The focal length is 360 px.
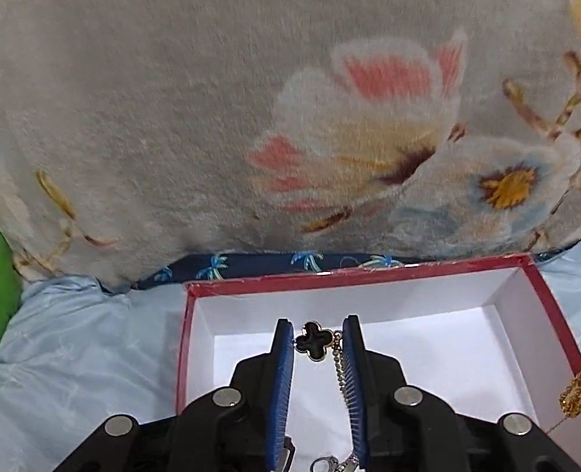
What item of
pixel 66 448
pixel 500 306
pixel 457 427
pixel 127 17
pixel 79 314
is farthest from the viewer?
pixel 79 314

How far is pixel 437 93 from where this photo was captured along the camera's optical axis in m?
0.248

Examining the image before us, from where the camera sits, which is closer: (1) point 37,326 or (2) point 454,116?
(2) point 454,116

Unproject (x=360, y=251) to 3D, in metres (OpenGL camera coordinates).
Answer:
(0.080, -0.017, -0.407)

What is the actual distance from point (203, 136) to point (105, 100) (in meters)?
0.091

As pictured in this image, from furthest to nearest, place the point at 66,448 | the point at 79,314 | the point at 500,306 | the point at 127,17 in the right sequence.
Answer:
the point at 79,314
the point at 500,306
the point at 66,448
the point at 127,17

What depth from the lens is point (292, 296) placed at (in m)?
0.310

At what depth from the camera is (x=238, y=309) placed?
1.048 ft

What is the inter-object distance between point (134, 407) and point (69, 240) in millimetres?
212

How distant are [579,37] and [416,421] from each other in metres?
0.314

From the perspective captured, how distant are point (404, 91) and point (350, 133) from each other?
0.056m

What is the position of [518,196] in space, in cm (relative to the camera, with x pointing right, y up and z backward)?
(24.3, 4.2, -32.9)

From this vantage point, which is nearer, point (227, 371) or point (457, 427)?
point (457, 427)

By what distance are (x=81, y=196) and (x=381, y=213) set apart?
31.4 cm

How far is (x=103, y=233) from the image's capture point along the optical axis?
0.369 meters

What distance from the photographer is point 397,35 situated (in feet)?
0.693

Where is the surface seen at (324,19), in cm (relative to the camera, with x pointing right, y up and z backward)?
(2.0, 14.2, -20.5)

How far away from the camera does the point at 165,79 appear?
0.241 m

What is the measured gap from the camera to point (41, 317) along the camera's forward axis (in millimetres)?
383

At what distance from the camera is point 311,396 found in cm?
30.9

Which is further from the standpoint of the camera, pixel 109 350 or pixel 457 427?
pixel 109 350

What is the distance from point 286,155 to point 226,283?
11.9cm

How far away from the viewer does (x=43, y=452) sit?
0.842 ft
